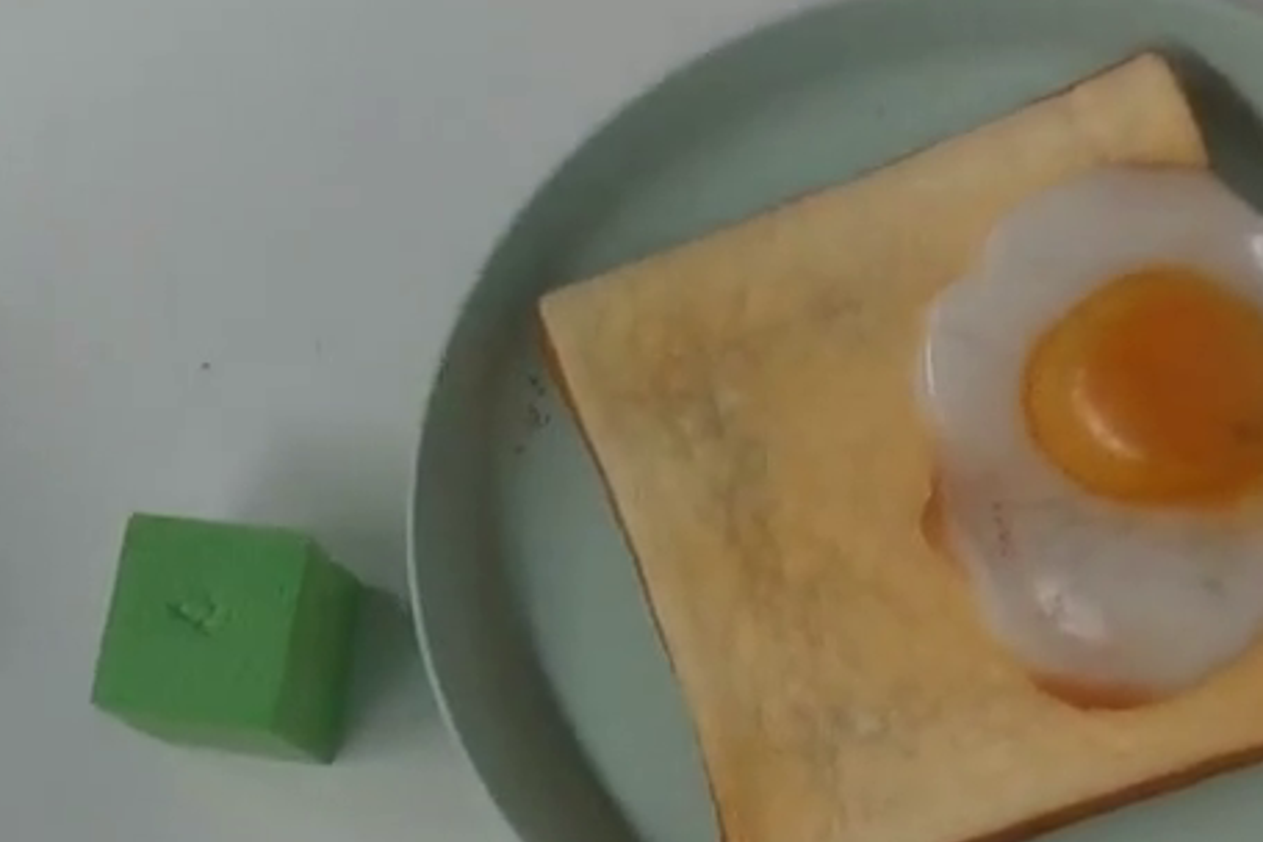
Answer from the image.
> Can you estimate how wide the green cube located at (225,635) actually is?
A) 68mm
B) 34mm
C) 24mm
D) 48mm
D)
